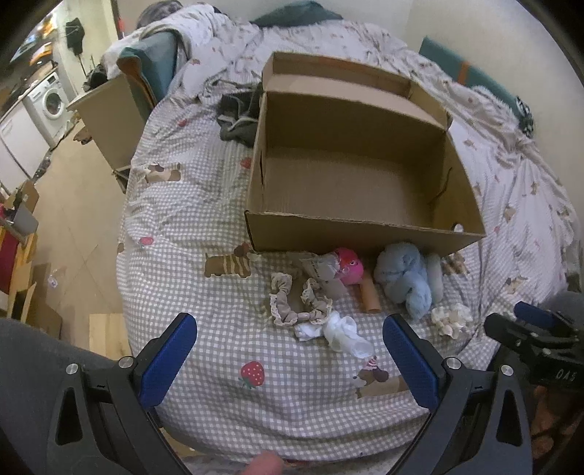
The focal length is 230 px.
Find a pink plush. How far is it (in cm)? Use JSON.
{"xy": [350, 270], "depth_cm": 22.2}
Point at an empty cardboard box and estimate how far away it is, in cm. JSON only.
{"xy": [365, 234], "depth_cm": 20.7}
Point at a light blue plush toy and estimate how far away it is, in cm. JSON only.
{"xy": [405, 278], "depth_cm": 22.1}
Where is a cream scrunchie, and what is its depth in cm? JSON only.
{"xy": [450, 318], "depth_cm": 19.7}
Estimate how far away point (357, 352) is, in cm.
16.0
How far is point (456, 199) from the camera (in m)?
0.25
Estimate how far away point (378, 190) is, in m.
0.32
